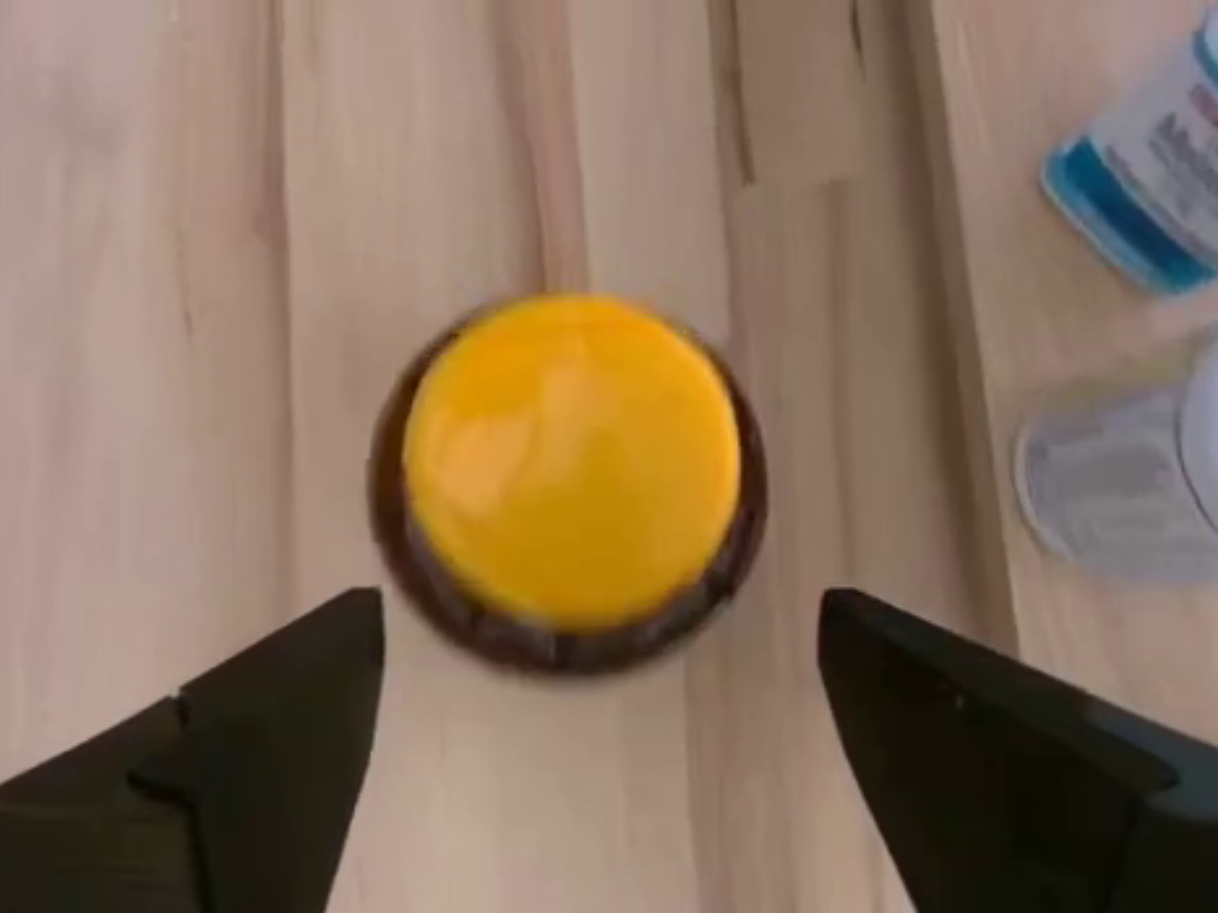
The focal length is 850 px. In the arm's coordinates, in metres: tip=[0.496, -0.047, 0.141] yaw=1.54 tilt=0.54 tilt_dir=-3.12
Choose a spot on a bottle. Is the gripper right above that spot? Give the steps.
Bottle: pixel (1195, 478)
Where the gripper would land: (584, 623)
Offset right in the picture ≈ 0.111 m
Offset up in the picture ≈ 0.025 m
Picture right, in the arm's axes = (cos(yaw), sin(yaw)) = (cos(1.54), sin(1.54)) = (0.031, 1.000)
Picture up, in the arm's axes = (-sin(yaw), cos(yaw)) = (-1.000, 0.031)
Move = offset right × picture right + offset up × picture up = 0.111 × (0.031, 1.000) + 0.025 × (-1.000, 0.031) = (-0.022, 0.112) m
New position = tip + move = (0.496, -0.047) + (-0.022, 0.112) = (0.474, 0.065) m
Distance to move = √((-0.022)² + 0.112²) = 0.114 m
Lined up (within 0.02 m)? 0.114 ≥ 0.02, so no
